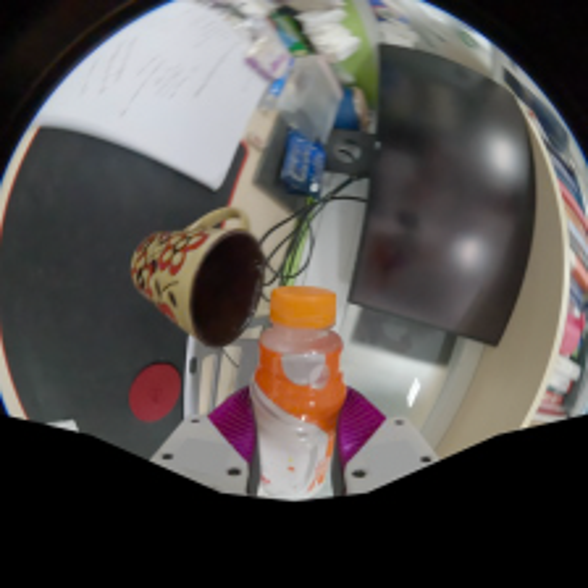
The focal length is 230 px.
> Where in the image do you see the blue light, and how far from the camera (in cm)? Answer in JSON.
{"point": null, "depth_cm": null}
> Does pixel x=447, y=334 sit beyond the 80 centimeters mark from the camera? Answer in JSON.
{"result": false}
> the depth at the big dark monitor at x=447, y=198 (cm)? Round it. Answer in JSON.
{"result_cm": 28}
